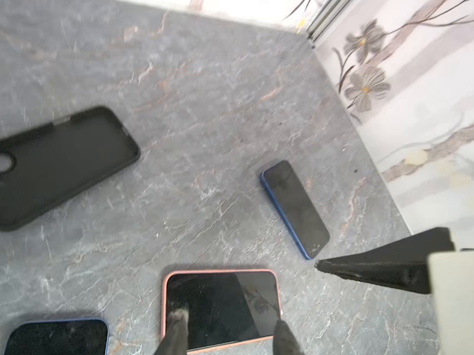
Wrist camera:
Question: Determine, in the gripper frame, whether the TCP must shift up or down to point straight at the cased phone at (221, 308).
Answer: down

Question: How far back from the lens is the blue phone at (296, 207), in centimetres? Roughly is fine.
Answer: 40 cm

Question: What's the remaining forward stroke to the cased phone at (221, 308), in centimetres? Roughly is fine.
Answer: 13 cm

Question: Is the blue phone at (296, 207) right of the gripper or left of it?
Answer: right

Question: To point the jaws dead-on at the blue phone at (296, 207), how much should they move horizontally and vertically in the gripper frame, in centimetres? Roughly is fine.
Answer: right: 11 cm, down: 11 cm

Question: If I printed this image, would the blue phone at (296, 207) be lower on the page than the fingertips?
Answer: no

